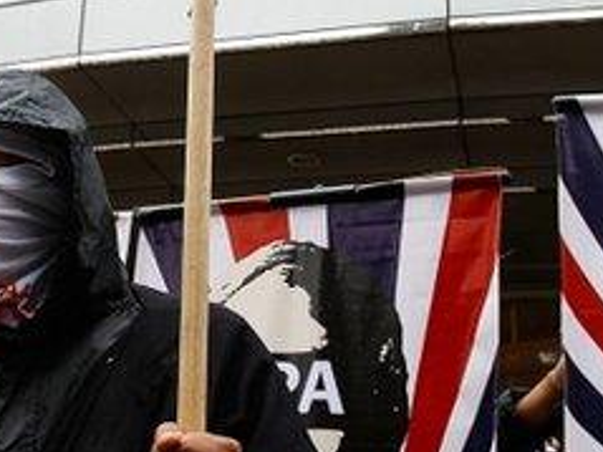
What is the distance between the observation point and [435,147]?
34.3 feet

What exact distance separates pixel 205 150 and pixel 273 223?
7.85 feet

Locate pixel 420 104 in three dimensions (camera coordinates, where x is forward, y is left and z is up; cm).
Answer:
(974, -102, 106)

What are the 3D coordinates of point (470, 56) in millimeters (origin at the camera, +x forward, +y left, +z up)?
(8855, -1324, 1345)

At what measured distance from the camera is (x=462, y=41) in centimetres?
865

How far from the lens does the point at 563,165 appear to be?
3.27 metres

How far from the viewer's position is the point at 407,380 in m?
3.57

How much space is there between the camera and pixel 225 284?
3940 mm

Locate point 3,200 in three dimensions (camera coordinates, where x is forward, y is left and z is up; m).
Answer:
(2.03, 0.57, 0.05)

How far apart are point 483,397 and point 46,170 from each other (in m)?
1.88

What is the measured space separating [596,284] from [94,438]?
180cm

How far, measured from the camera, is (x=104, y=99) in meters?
9.71

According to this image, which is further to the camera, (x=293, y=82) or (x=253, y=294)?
(x=293, y=82)

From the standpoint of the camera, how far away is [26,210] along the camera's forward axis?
203 cm

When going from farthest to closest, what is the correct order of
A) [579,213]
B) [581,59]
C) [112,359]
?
[581,59] > [579,213] > [112,359]

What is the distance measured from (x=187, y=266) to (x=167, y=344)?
30cm

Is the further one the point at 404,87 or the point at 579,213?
the point at 404,87

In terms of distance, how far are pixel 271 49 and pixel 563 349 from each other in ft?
19.6

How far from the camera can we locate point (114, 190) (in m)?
11.3

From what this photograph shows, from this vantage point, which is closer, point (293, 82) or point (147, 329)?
point (147, 329)

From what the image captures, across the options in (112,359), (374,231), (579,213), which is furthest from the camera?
(374,231)

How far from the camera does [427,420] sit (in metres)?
3.52

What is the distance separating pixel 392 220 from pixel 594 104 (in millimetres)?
812
